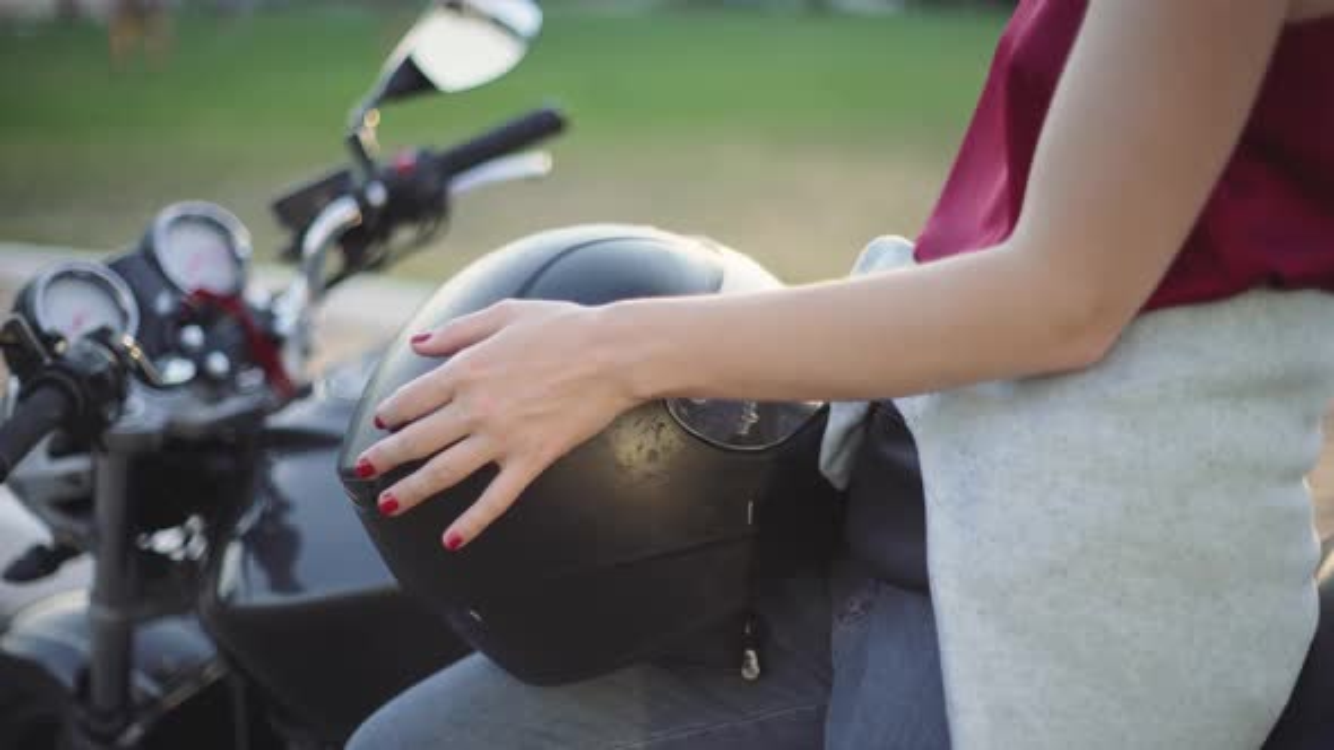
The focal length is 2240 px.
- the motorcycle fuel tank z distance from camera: 136 cm
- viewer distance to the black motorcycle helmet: 117 cm
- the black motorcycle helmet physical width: 25 cm
